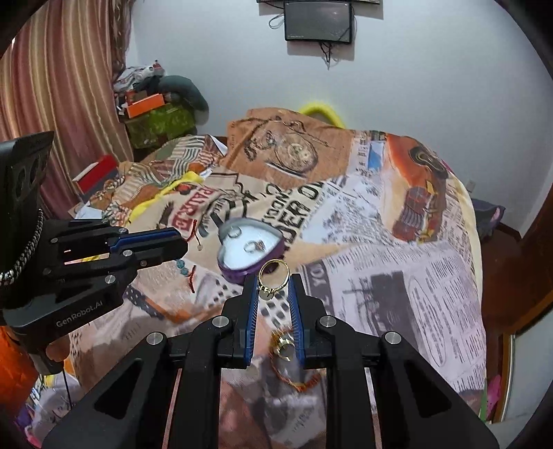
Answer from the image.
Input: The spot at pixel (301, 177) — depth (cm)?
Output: 55.8 cm
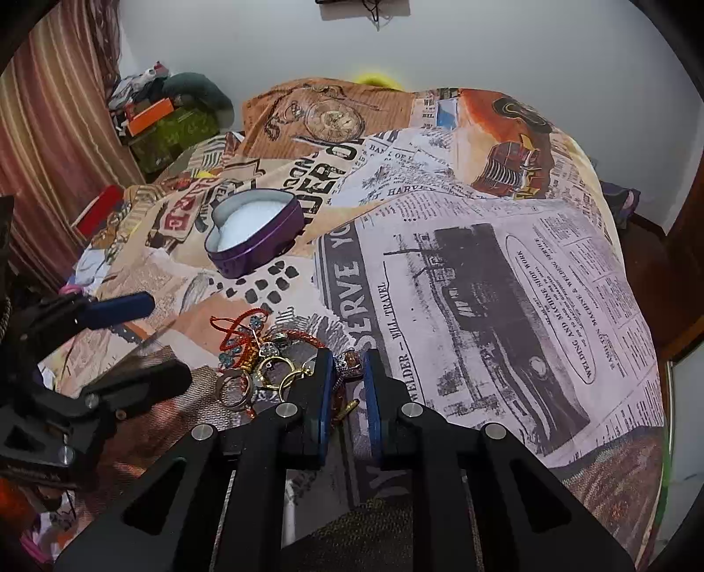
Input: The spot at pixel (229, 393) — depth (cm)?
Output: 12.4 cm
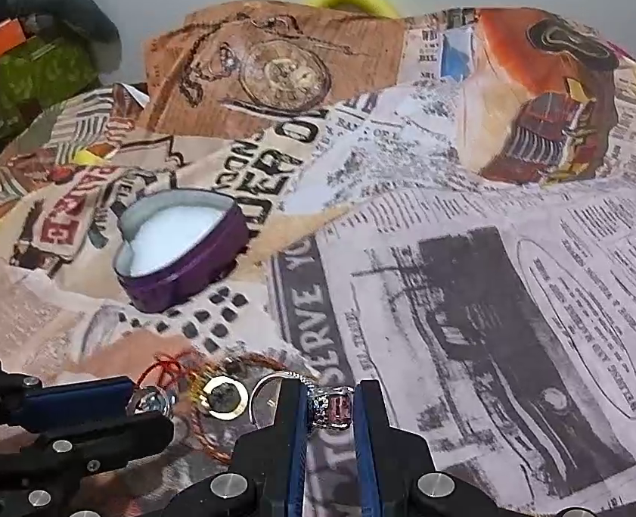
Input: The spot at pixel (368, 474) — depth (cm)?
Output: 8.3 cm
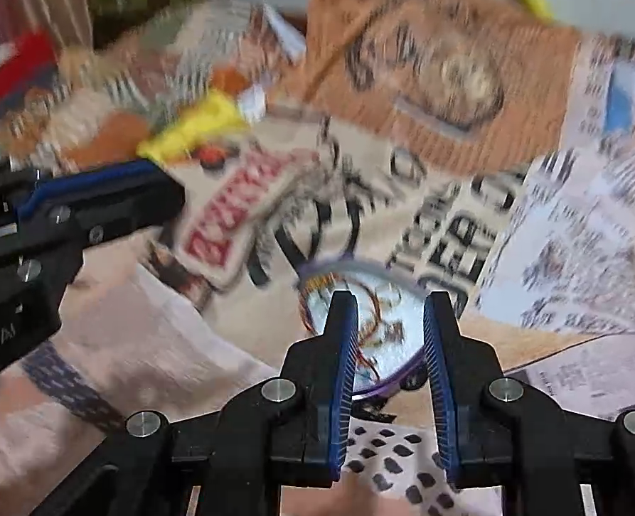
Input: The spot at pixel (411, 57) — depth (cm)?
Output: 49.9 cm
